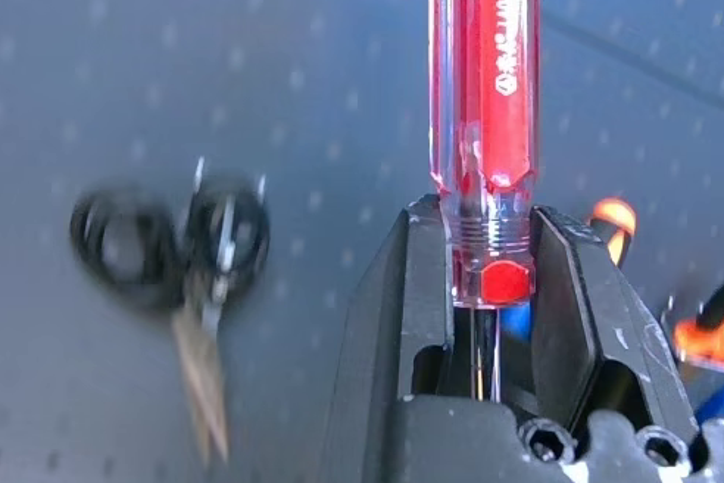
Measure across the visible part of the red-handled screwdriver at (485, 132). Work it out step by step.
Physical span ≈ 2.1 cm
Edges: (430, 132), (536, 132)
Span in pixels = 536 - 430 = 106 px
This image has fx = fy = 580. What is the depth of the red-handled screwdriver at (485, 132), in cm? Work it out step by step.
Distance from the camera = focal length · physical span / span in pixels = 580 · 2.1 / 106 = 11.5 cm
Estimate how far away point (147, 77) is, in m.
0.218
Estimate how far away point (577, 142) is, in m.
0.275
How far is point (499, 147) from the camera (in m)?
0.109
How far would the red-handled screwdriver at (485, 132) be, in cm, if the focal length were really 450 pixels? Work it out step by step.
Distance from the camera = focal length · physical span / span in pixels = 450 · 2.1 / 106 = 8.9 cm
